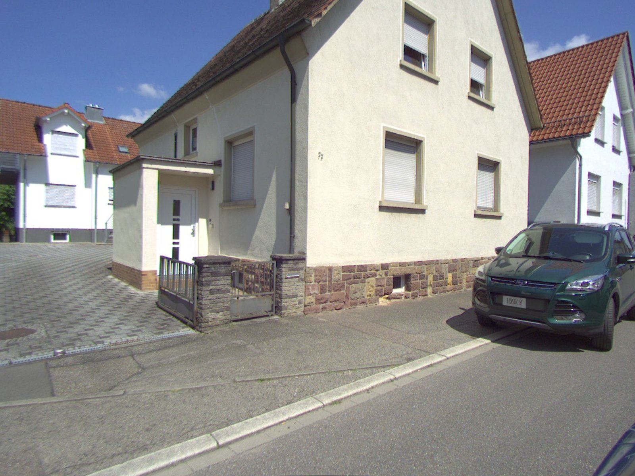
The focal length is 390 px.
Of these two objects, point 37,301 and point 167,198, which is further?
point 167,198

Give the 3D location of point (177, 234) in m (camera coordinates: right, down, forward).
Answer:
(-3.21, -0.08, 9.15)

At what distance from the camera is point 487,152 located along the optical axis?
33.4 feet

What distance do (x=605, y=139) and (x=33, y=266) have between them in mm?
21435

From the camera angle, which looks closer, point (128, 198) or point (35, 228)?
point (128, 198)

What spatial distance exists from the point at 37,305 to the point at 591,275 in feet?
27.6

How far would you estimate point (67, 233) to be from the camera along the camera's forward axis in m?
22.8

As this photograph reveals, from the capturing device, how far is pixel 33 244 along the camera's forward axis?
20.4 metres

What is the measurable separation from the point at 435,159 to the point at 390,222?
6.61 feet

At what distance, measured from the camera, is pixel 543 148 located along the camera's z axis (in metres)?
15.3

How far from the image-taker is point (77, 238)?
22973mm

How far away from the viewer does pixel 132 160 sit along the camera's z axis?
8.42 meters

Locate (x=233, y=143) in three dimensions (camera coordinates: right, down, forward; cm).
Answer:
(-189, -206, 890)

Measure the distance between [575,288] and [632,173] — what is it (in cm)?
1939

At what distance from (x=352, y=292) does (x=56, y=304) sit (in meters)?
5.07

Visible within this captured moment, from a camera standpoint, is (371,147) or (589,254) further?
(371,147)

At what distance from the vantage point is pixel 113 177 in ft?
32.9

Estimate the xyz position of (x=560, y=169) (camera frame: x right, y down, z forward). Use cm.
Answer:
(930, -253, 1483)

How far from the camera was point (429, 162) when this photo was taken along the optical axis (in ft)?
28.2

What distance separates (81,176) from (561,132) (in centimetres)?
2424

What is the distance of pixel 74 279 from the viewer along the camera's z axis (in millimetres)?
9547

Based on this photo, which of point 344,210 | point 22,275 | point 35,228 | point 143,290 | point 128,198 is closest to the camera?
point 344,210

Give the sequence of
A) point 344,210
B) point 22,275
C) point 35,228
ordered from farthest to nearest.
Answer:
point 35,228 > point 22,275 > point 344,210
